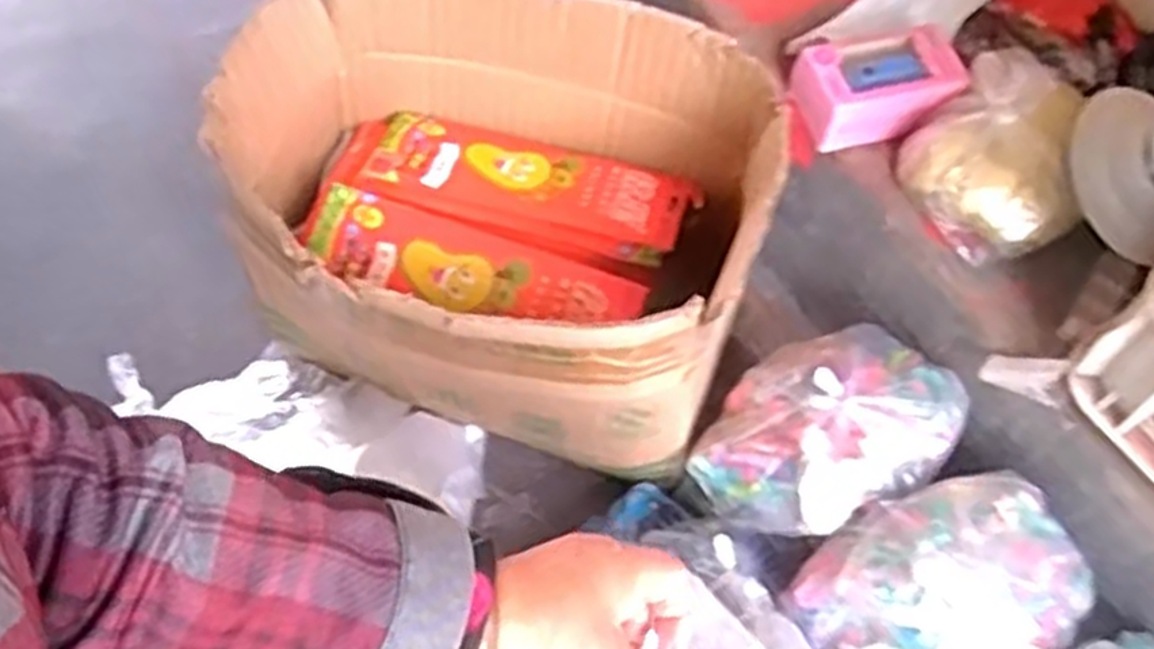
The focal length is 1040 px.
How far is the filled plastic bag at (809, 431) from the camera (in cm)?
74.7
